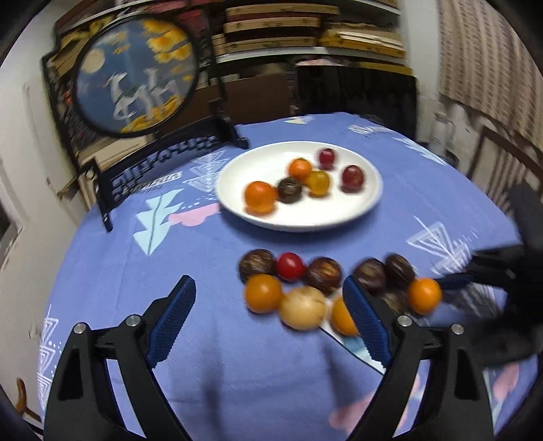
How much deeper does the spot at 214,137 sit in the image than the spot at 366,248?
10.8 inches
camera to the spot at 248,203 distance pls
10.5 inches
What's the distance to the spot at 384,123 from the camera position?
44.7 inches
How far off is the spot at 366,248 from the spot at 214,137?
17.9 inches
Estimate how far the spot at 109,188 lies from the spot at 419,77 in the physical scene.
71.9 inches
